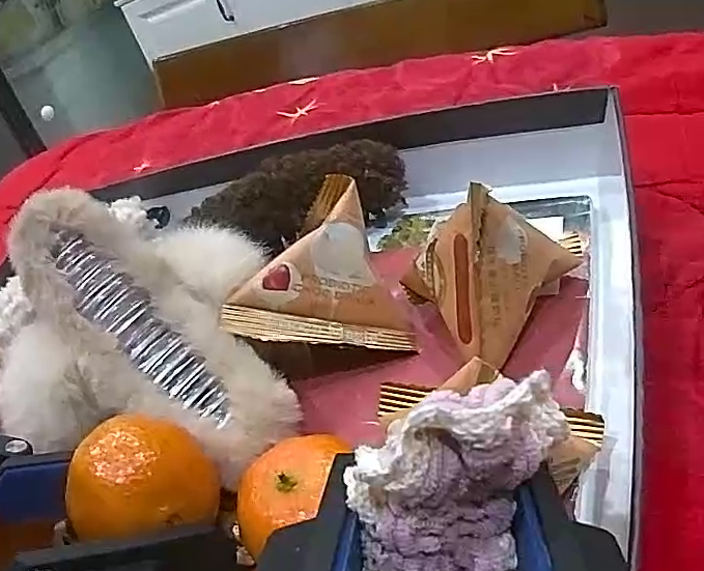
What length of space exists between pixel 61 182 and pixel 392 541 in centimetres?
50.5

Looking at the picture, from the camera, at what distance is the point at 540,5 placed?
1.641 feet

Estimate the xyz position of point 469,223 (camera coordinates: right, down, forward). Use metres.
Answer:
(0.030, -0.016, 0.163)

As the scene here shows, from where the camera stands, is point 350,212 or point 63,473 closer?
point 63,473

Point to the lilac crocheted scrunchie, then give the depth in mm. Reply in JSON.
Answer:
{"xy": [451, 521], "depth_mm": 108}

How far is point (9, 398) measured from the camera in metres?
0.195

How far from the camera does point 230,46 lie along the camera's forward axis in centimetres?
64.7

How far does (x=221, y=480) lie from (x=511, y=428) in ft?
0.292

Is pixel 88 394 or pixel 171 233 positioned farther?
pixel 171 233

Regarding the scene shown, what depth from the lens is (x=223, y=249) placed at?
0.653 feet

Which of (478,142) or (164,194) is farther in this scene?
(164,194)

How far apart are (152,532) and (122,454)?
26mm

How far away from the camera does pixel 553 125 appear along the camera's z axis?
230 mm

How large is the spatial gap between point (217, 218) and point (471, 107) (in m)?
0.106

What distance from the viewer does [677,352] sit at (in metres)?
0.166

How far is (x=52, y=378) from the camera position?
0.619 ft

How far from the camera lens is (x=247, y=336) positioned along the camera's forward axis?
19.0 centimetres

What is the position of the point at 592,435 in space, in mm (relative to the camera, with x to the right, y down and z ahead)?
(58, 36, 143)
